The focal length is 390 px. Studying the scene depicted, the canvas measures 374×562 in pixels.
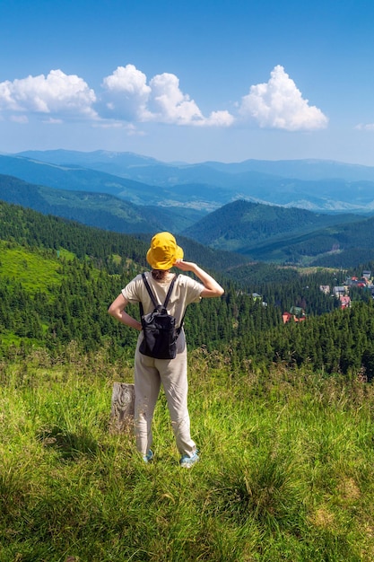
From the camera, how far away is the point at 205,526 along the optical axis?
11.6 ft

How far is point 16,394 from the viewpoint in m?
6.50

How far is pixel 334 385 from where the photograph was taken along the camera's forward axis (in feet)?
22.5

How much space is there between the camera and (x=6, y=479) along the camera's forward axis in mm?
3865

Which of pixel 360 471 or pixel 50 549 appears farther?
pixel 360 471

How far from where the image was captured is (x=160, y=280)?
4668 mm

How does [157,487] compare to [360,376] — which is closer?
[157,487]

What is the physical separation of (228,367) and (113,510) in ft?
13.3

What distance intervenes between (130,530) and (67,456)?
1.65 m

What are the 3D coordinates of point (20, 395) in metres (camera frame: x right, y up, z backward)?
(-2.73, -1.87, -6.43)

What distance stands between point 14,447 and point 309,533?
3379 millimetres

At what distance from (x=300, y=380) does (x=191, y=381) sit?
201 centimetres

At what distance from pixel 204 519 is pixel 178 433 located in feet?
4.02

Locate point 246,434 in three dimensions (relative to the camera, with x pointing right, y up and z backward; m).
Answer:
(0.82, -2.12, -5.41)

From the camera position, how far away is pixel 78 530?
3.47 metres

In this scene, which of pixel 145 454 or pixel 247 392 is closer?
pixel 145 454

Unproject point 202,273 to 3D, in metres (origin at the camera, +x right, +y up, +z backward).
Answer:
(0.19, 0.09, -4.82)

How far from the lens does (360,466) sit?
186 inches

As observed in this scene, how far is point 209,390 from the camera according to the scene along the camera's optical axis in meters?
7.07

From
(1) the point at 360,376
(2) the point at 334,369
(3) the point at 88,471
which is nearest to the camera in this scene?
(3) the point at 88,471

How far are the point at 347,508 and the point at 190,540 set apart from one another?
1.84 meters

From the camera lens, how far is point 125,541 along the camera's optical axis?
3.38 m

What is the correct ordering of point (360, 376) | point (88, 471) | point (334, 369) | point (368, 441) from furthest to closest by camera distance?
point (334, 369) → point (360, 376) → point (368, 441) → point (88, 471)
